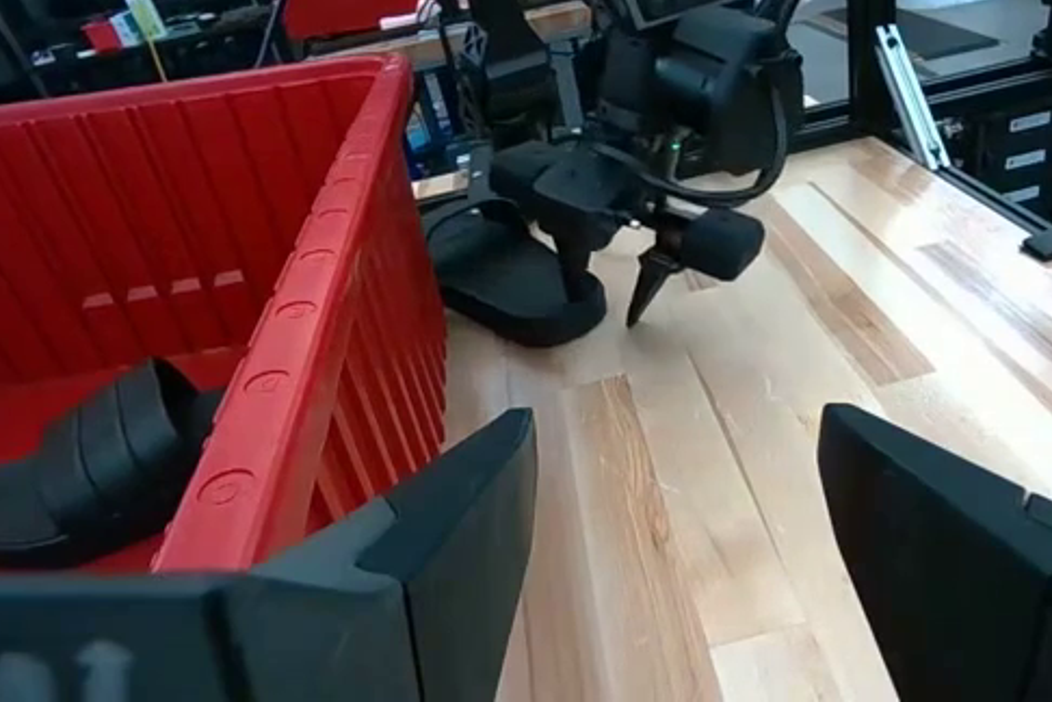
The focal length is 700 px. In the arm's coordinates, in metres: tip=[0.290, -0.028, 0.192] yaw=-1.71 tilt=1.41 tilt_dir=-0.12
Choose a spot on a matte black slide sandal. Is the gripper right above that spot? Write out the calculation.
Matte black slide sandal: pixel (55, 508)
Where the gripper would land: below the picture
Gap right in the picture ≈ -0.345 m
Gap up in the picture ≈ 0.191 m
Picture right, in the arm's axes = (cos(yaw), sin(yaw)) = (cos(-1.71), sin(-1.71)) = (-0.139, -0.990)
Picture up, in the arm's axes = (-sin(yaw), cos(yaw)) = (0.990, -0.139)
Move = gap right × picture right + gap up × picture up = -0.345 × (-0.139, -0.990) + 0.191 × (0.990, -0.139) = (0.237, 0.315) m
Target = tip + move = (0.290, -0.028) + (0.237, 0.315) = (0.527, 0.287) m
Length of the move = √(0.237² + 0.315²) = 0.394 m
Lined up (within 0.02 m)? 0.394 ≥ 0.02, so no
